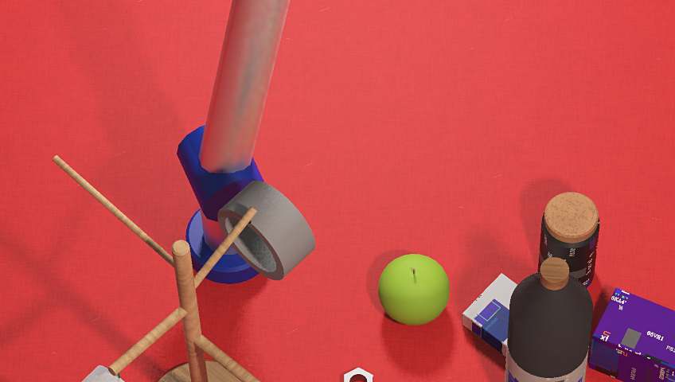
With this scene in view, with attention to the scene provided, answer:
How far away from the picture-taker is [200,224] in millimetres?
3149

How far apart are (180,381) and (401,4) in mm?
588

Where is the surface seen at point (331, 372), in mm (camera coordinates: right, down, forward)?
(-7, 206, 3084)

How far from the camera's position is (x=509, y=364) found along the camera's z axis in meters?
2.93

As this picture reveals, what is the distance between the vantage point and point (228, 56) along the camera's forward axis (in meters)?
2.83

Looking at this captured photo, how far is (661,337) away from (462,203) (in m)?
0.32

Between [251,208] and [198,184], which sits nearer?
[251,208]

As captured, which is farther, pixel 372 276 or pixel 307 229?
pixel 372 276

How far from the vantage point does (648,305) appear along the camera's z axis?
3031mm

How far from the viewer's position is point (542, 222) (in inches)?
119.97

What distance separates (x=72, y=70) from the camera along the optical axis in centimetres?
330.9

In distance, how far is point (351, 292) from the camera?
123.51 inches

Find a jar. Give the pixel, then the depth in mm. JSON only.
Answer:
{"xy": [571, 234], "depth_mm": 3016}

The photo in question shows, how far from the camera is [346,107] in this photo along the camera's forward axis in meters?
3.27

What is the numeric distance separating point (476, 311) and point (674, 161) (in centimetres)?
32.4

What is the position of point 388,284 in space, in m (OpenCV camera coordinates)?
(0.058, 0.106, 3.067)

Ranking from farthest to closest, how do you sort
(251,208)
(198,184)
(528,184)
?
(528,184)
(198,184)
(251,208)
